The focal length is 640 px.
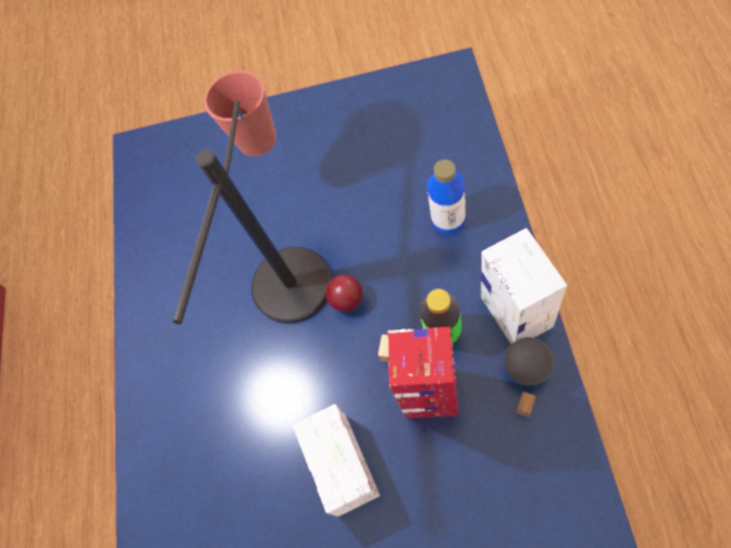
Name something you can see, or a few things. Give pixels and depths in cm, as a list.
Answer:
- cup (252, 124): 82.8 cm
- ball (529, 361): 84.8 cm
- box (335, 461): 82.7 cm

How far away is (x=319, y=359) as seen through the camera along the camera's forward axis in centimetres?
96.6

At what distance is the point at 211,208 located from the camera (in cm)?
70.7

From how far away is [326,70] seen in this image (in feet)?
6.861

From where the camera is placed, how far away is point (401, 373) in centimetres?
74.0

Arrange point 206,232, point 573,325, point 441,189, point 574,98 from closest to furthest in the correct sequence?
1. point 206,232
2. point 441,189
3. point 573,325
4. point 574,98

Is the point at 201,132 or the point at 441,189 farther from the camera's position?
the point at 201,132

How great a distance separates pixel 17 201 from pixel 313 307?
1520 mm

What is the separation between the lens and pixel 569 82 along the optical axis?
192.3 centimetres

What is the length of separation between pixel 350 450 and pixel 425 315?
203 millimetres

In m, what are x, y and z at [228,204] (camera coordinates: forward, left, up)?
(0.770, 0.164, 0.083)

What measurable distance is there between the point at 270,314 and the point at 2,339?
126.2cm

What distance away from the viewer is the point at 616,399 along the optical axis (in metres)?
1.527

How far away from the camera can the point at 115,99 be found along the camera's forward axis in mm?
2183

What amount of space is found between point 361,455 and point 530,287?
1.088 feet

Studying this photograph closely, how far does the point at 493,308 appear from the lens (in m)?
0.922

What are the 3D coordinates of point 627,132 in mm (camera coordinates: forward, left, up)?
(1821, -760, 412)

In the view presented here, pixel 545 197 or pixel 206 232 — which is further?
pixel 545 197
